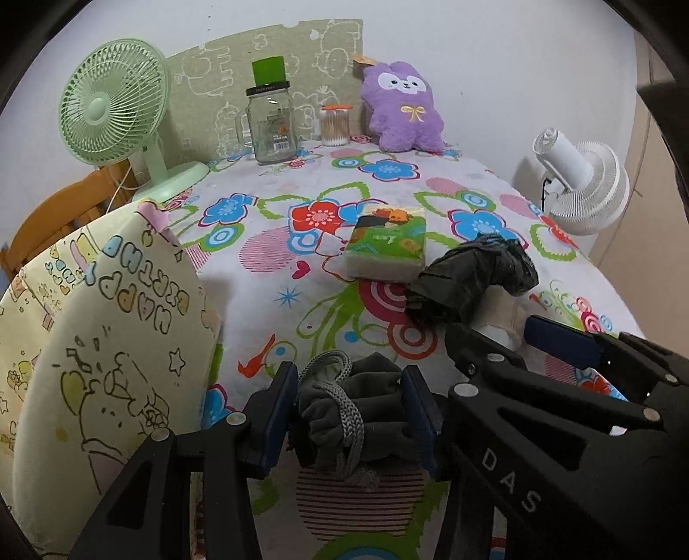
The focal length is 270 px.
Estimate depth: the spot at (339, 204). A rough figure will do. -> about 26 cm
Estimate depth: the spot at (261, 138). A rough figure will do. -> about 34 cm
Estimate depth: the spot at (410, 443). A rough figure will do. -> about 9 cm
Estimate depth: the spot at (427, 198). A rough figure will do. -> about 26 cm
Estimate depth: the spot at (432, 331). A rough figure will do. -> about 15 cm
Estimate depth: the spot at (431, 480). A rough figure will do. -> about 10 cm
